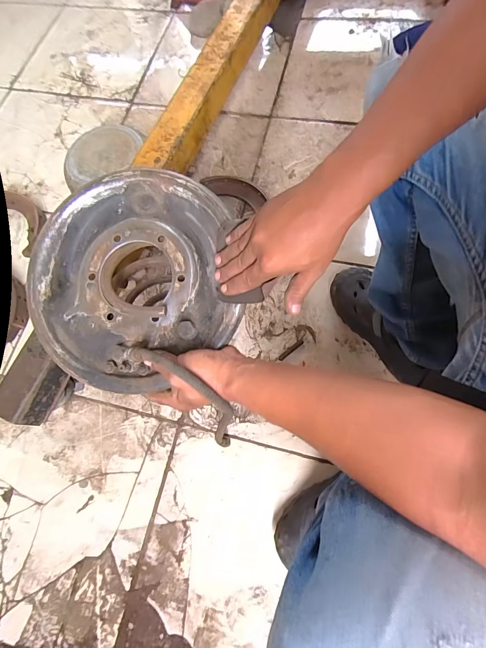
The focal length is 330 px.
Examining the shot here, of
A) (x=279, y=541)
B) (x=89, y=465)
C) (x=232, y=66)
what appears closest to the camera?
(x=279, y=541)

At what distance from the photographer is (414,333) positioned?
48.6 centimetres

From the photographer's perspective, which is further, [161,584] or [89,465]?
[89,465]

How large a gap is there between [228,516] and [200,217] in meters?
0.497

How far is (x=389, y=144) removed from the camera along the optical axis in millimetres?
249

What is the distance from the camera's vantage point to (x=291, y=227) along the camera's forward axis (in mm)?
289

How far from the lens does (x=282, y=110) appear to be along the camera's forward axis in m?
0.878

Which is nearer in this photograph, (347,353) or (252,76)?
(347,353)

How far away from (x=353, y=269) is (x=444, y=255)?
0.284 metres

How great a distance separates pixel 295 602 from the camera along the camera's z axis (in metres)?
0.188

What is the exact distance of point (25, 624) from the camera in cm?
53.4

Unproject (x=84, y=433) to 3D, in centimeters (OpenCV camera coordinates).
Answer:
(-30.3, 21.0, 63.0)

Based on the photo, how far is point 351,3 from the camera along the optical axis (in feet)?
3.266

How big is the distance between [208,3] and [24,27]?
582 millimetres

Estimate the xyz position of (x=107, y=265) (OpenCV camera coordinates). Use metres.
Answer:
(-0.166, -0.071, 0.402)

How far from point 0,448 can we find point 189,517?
388mm

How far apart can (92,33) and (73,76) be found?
17.7 cm

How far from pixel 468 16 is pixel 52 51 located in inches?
47.78

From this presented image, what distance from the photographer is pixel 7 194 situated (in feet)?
2.617

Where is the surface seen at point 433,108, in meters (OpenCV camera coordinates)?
(0.139, -0.157, 0.240)

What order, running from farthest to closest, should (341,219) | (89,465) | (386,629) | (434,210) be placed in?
(89,465)
(434,210)
(341,219)
(386,629)

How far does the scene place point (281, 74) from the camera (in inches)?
36.43

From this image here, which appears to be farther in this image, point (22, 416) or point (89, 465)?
point (89, 465)
